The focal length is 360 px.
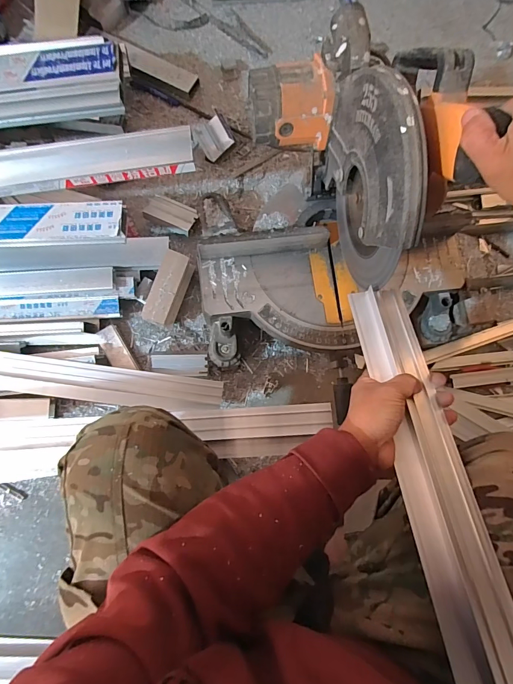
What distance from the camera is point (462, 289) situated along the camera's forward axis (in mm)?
680

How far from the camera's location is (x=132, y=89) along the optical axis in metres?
0.84

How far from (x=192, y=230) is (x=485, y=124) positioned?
0.60m

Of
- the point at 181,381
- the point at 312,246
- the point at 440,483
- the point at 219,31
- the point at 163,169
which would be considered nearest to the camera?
the point at 440,483

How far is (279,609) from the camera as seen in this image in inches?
14.69

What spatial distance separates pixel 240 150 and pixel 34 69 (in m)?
0.41

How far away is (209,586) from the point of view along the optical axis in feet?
0.94

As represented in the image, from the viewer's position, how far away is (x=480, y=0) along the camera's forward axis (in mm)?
930

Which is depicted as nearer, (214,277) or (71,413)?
(214,277)

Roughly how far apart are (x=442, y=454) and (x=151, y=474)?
0.30 meters

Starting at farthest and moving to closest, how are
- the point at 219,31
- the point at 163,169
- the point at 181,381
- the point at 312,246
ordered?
the point at 219,31 > the point at 181,381 > the point at 312,246 > the point at 163,169

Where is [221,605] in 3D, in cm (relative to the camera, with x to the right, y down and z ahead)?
(-2.8, 20.8, 28.7)

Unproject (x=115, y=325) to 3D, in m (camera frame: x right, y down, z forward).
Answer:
(-0.296, -0.035, 0.765)

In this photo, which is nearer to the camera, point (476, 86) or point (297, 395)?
point (297, 395)

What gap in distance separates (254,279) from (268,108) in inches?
10.25

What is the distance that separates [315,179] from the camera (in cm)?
61.9

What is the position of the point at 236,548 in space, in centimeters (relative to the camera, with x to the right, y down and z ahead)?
(-1.7, 17.3, 30.4)

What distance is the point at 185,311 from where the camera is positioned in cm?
77.7

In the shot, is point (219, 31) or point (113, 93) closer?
point (113, 93)

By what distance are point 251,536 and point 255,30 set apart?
1084mm

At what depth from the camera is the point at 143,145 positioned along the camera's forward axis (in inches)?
21.74

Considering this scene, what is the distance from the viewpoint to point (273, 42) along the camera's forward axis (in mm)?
878

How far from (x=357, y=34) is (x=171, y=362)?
57.6cm
